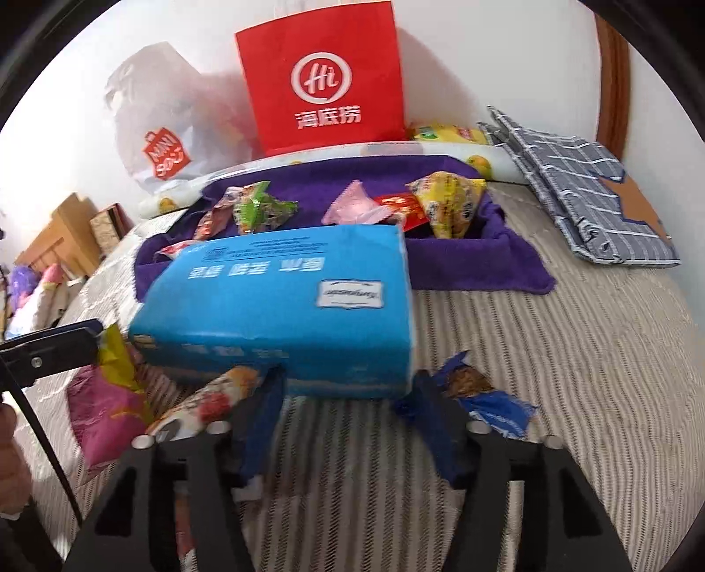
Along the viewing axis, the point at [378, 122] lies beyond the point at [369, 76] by 0.052m.
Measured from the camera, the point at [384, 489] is 0.105m away.
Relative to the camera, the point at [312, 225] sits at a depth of 0.263m.
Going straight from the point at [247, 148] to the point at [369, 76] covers 0.234m.
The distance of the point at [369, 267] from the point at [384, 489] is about 0.105m.
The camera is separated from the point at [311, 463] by 0.118m.
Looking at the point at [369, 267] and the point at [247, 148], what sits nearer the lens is the point at [369, 267].
